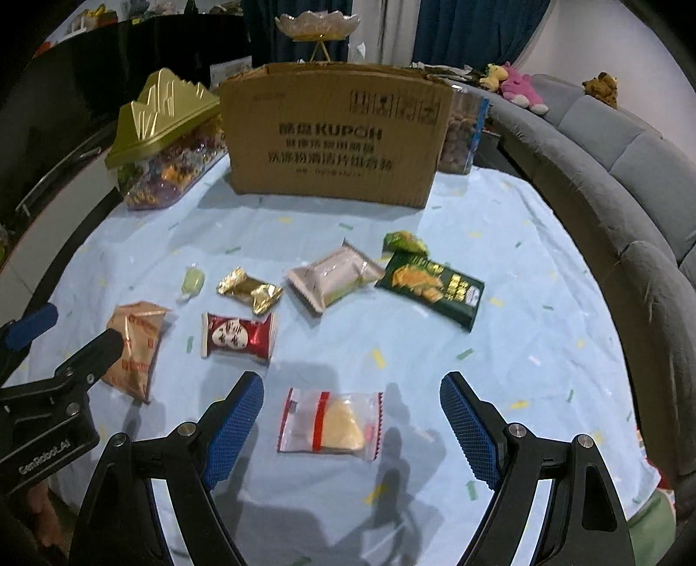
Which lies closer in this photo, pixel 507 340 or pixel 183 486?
pixel 183 486

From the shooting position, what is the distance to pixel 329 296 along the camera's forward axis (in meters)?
0.196

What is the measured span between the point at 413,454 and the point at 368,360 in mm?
71

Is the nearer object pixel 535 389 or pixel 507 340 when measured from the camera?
pixel 535 389

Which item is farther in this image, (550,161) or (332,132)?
(550,161)

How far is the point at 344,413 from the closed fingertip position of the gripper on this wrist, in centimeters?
3.9

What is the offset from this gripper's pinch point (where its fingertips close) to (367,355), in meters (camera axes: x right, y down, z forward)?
(0.010, 0.002, 0.055)

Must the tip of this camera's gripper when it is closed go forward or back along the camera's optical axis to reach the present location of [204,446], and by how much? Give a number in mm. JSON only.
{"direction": "back", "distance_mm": 67}

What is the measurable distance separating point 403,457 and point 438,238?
0.210 meters

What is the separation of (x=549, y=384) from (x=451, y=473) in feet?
0.377

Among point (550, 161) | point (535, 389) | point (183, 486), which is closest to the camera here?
point (183, 486)

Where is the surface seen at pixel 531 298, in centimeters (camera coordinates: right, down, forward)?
(17.9, -0.1, 22.4)

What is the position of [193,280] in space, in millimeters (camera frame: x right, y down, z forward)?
(-138, -17, 205)

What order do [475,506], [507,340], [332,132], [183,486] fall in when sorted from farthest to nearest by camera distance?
[332,132] > [507,340] > [475,506] > [183,486]

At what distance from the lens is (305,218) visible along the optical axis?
0.890ft

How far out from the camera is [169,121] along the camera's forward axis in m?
0.230

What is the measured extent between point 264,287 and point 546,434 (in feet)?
0.821

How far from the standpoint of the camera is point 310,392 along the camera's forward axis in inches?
6.52

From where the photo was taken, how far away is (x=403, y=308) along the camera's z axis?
0.688 feet

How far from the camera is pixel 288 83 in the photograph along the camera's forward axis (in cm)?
18.2

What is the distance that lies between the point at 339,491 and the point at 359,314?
0.127m

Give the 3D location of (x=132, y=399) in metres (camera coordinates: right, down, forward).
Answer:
(-0.168, 0.076, 0.143)

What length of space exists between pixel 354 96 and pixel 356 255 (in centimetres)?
14.9

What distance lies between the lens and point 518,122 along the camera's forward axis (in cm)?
102.0

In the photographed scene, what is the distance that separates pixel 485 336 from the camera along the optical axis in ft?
0.647

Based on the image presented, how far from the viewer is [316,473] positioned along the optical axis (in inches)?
5.28

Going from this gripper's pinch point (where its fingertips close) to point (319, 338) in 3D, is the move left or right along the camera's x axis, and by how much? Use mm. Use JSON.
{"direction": "left", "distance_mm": 24}
